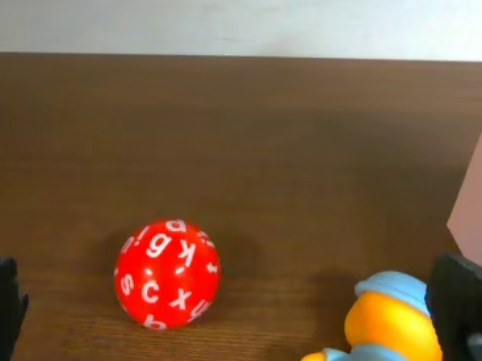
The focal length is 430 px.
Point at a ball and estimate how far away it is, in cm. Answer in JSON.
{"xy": [168, 261], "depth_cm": 23.0}
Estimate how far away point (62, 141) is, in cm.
43.8
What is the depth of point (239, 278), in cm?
29.2
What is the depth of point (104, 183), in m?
0.381
